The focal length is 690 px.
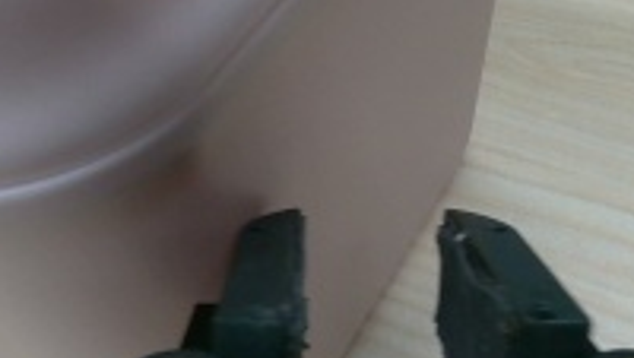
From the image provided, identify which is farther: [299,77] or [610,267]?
[610,267]

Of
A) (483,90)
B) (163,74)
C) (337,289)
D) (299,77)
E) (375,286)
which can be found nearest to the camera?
(163,74)

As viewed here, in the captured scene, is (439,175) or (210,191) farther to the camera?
(439,175)

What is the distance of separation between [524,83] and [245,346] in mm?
205

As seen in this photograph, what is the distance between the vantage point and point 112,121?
0.215ft

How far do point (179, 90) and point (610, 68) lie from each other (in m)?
0.23

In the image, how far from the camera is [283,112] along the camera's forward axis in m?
0.09

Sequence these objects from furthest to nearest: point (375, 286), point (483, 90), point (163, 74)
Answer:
point (483, 90) → point (375, 286) → point (163, 74)

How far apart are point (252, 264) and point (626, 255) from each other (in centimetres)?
15.6

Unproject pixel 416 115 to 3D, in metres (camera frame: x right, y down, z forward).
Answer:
(0.024, -0.015, 0.166)

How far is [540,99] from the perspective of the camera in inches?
9.76

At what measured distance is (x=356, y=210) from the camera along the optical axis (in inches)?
5.86

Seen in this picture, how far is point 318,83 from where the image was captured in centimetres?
9.6

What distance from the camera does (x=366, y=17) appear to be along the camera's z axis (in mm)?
101

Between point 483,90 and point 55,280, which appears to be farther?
point 483,90

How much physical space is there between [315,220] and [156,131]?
0.06 meters

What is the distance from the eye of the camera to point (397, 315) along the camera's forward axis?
19.5 centimetres

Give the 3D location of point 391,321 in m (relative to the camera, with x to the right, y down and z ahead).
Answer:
(0.021, 0.041, 0.194)

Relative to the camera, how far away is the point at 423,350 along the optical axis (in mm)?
187

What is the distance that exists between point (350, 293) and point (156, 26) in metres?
0.12

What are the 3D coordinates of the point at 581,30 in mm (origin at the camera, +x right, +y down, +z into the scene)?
(102, -57, 271)

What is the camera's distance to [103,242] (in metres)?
0.07
